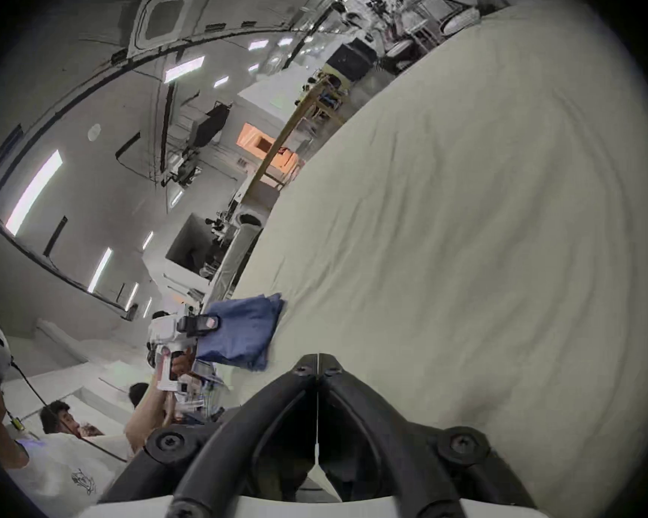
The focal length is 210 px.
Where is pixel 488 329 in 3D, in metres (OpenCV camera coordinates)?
(0.108, 0.045, 0.107)

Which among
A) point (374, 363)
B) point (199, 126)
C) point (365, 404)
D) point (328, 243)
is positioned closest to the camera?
point (365, 404)

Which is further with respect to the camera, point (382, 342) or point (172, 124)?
point (172, 124)

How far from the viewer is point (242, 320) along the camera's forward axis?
1.376 feet

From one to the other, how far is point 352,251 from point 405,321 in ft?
0.464

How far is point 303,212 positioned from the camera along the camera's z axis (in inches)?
24.84

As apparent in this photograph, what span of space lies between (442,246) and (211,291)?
6.491 feet

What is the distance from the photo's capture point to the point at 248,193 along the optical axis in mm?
2520

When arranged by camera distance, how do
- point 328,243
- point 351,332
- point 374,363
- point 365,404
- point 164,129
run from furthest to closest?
point 164,129 > point 328,243 > point 351,332 > point 374,363 > point 365,404

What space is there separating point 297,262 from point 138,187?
27.459 feet

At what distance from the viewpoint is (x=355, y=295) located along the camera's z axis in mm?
241

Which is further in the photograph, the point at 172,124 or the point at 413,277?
the point at 172,124

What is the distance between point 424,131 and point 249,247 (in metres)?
2.087

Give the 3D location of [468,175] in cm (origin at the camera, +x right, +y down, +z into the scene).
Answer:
(14.8, -8.7, 17.5)

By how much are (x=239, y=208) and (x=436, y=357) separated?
2.987 m

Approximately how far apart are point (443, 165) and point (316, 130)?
7204mm

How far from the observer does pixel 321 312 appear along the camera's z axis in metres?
0.281

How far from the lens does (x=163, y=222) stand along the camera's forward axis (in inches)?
233.26

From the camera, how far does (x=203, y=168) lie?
697.7 cm

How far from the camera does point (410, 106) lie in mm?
377

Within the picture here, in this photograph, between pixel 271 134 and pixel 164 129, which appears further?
pixel 271 134

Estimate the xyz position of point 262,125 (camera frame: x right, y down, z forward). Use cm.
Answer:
(-205.1, -455.4, 613.3)

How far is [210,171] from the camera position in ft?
23.206
